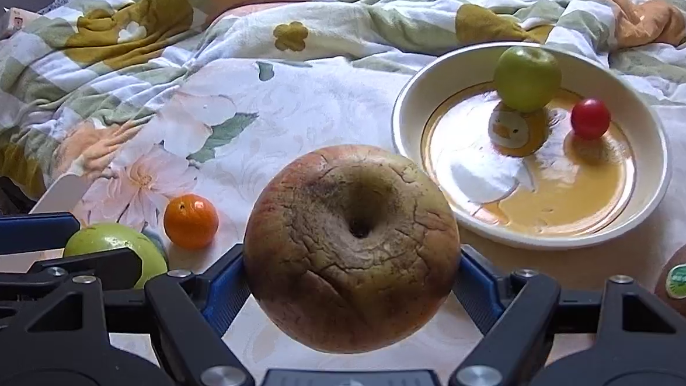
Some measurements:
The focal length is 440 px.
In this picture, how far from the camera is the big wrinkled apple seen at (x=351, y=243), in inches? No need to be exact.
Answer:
4 inches
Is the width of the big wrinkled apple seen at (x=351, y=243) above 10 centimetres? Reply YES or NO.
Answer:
NO
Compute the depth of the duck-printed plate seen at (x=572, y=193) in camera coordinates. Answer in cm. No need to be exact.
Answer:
26 centimetres
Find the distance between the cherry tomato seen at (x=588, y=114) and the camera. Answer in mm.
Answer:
276 millimetres
